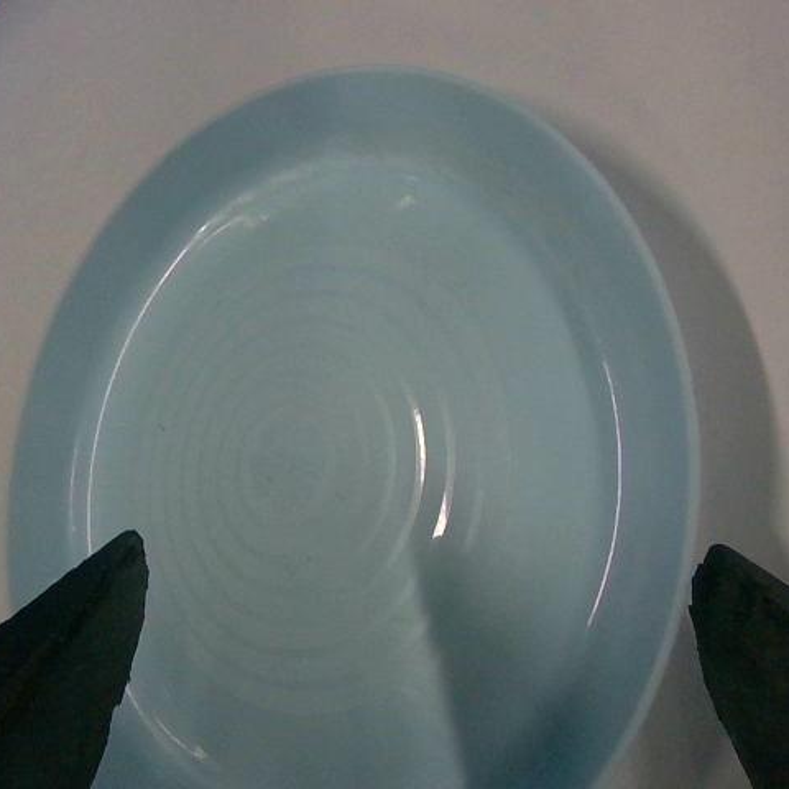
the blue tray at pixel (349, 426) depth along approach from the gripper tips ... 2 in
left or right from the jaws to the blue tray at pixel (349, 426) ... left
